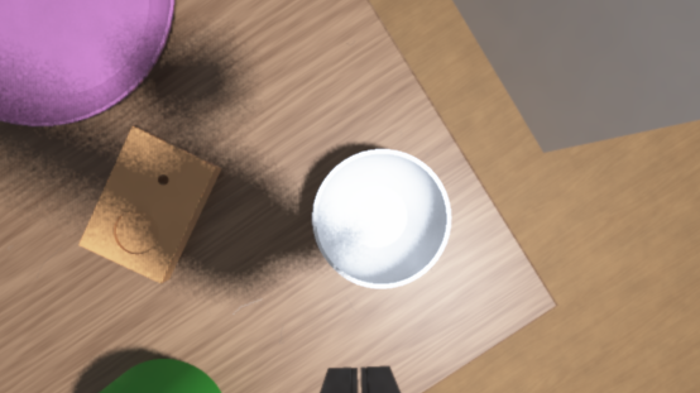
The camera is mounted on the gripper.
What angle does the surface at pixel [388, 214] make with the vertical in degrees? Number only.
90
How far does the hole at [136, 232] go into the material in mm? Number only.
4
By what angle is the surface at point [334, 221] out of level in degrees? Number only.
56
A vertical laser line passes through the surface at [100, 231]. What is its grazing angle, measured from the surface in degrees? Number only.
90
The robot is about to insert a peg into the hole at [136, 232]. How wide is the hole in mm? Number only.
28
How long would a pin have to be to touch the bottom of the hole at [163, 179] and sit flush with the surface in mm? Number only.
9
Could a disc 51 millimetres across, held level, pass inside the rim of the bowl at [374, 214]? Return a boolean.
true
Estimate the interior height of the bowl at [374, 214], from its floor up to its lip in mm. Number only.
41
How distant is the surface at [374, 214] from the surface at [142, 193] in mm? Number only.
149
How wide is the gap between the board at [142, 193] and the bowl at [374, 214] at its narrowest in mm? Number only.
70
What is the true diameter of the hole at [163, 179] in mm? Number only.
7
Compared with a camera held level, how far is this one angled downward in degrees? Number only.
89
